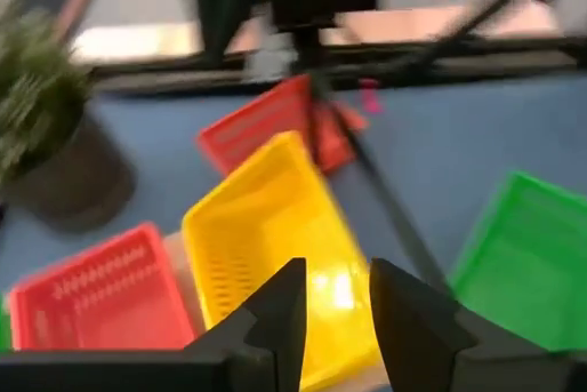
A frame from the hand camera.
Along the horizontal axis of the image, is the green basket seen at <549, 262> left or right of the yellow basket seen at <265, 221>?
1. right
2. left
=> 1.
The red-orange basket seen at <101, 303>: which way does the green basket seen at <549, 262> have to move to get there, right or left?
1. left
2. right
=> 1.
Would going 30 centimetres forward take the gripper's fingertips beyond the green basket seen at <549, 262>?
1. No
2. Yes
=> 2.
